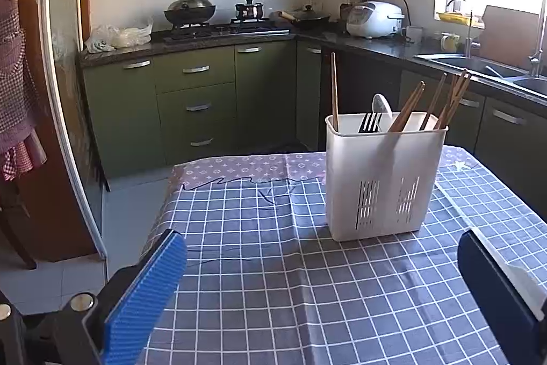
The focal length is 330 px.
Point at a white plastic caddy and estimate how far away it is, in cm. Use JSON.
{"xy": [384, 174], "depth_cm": 38.9}
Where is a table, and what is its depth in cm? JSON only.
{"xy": [303, 355], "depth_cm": 27.0}
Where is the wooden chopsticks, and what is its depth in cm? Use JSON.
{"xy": [453, 102], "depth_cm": 36.8}
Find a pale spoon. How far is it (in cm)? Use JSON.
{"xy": [382, 107], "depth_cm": 41.9}
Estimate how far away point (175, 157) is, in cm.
184.4
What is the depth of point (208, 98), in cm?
182.0
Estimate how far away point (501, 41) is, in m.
1.349
